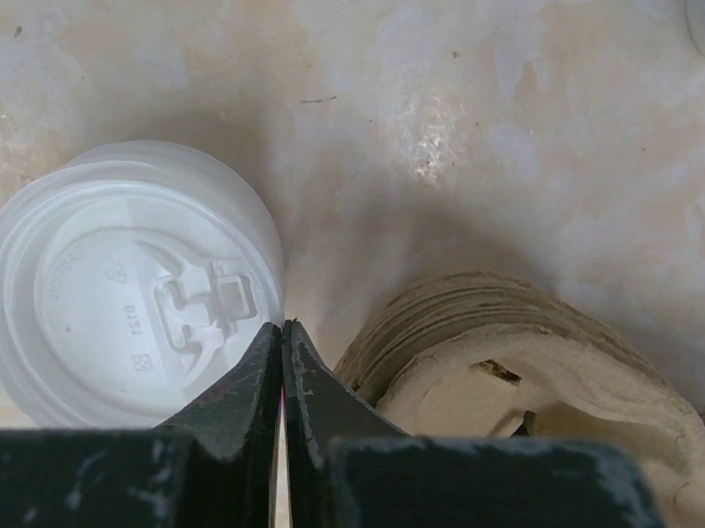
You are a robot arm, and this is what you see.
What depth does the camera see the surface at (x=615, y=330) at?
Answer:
22.9 centimetres
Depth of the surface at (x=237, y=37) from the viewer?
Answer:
16.9 centimetres
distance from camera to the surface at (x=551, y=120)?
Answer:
19.1 centimetres
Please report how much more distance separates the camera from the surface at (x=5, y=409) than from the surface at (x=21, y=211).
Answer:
8.1 centimetres
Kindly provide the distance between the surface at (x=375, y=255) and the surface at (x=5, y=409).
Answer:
18.2 centimetres
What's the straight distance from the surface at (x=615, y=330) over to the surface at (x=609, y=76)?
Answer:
10.5 centimetres
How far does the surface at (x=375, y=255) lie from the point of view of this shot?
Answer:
20.5 centimetres
